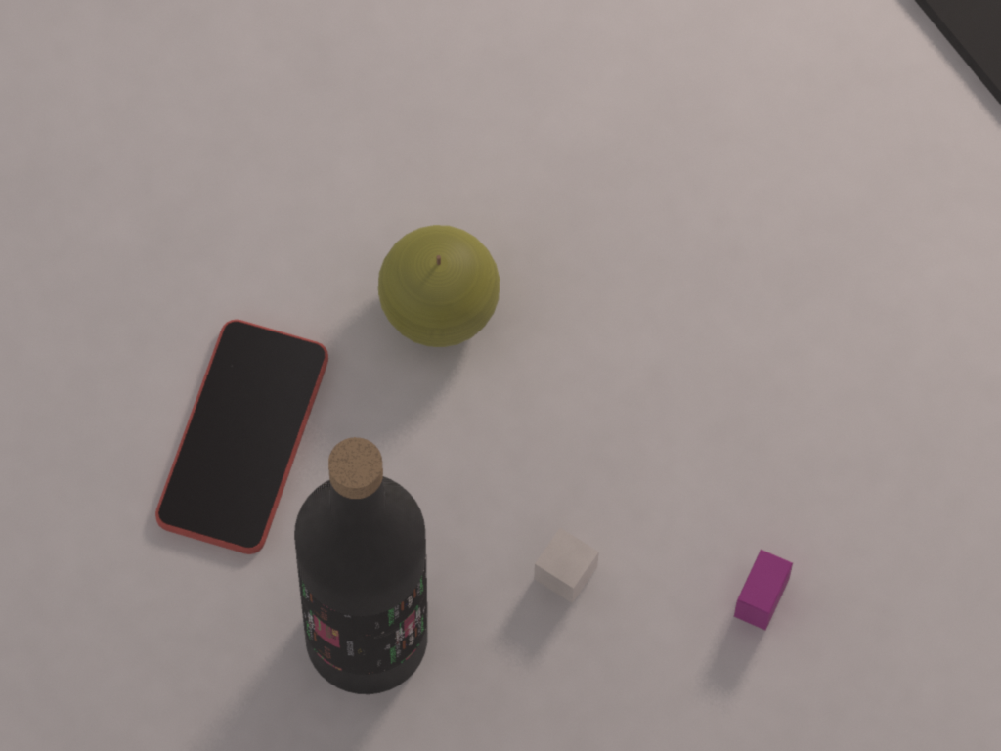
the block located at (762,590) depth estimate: 2.5 metres.
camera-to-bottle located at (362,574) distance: 2.3 metres.
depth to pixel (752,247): 2.6 metres.
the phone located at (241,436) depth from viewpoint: 2.6 metres.
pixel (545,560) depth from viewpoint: 2.5 metres.
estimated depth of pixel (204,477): 2.6 metres.
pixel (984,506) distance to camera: 2.6 metres.
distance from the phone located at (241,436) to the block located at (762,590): 0.3 metres.
